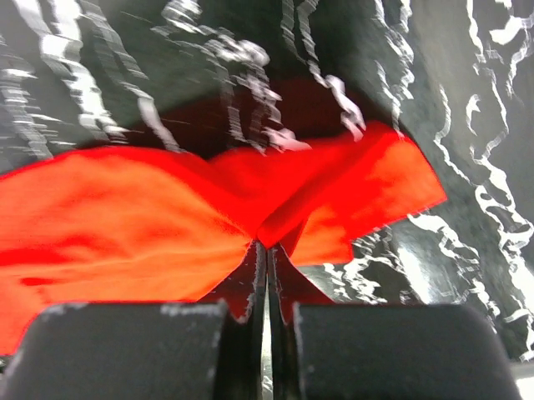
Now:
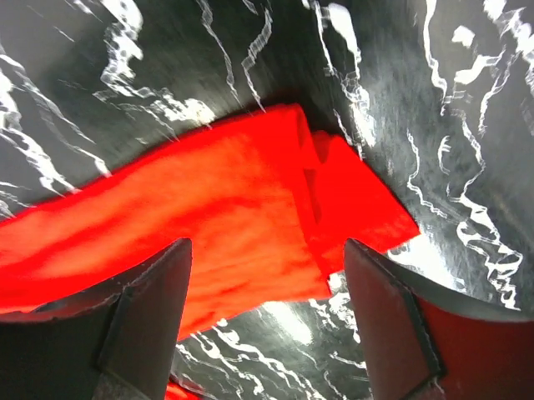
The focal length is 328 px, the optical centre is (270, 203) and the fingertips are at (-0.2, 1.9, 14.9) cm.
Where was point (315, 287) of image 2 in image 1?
[337, 250]
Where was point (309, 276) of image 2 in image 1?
[334, 237]
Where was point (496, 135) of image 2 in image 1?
[521, 99]
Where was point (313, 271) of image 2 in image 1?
[337, 230]
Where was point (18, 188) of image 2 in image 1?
[59, 122]
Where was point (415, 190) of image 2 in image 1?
[441, 149]
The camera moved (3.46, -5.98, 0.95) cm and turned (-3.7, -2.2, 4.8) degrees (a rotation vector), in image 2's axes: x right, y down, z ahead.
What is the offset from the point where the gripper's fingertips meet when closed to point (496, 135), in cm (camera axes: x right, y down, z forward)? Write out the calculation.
Match in image 1: (521, 99)
Lens distortion: small
Corrected for the turn = (521, 99) rotated by (3.7, 2.2, -4.8) degrees = (537, 49)
Parallax in y = 49 − 135 = -86 px
Pixels from centre = 49 − 203 = -154 px
Depth = (focal length × move down − pixels from centre × move ahead) ÷ parallax = (328 × (-5.98) − (-154) × 0.95) ÷ (-86) = (-1961.44 − (-146.3)) ÷ (-86) = -1815.14 ÷ (-86) = 21.1 cm
Right of the camera ≈ 14.8 cm
Down from the camera ≈ -4.4 cm
Offset = (right, down, depth) − fingertips = (14.8, -4.4, 21.1) − (-0.2, 1.9, 14.9) = (15.0, -6.3, 6.2) cm
Between the fingers? no
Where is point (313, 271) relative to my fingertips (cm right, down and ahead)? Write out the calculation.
Match in image 1: (337, 230)
Lens distortion: small
Corrected for the turn = (337, 230) rotated by (3.7, 2.2, -4.8) degrees = (351, 203)
Parallax in y = 203 − 271 = -68 px
Pixels from centre = 203 − 203 = 0 px
Depth = (focal length × move down − pixels from centre × move ahead) ÷ parallax = (328 × (-5.98) − 0 × 0.95) ÷ (-68) = (-1961.44 − 0) ÷ (-68) = -1961.44 ÷ (-68) = 28.8 cm
Right of the camera = (x − centre x) × depth ÷ focal length = (313 − 270) × 28.8 ÷ 328 = 3.8 cm
Down from the camera = (y − centre y) × depth ÷ focal length = (271 − 203) × 28.8 ÷ 328 = 6.0 cm
Offset = (right, down, depth) − fingertips = (3.8, 6.0, 28.8) − (-0.2, 1.9, 14.9) = (4.0, 4.1, 13.9) cm
Between the fingers? no
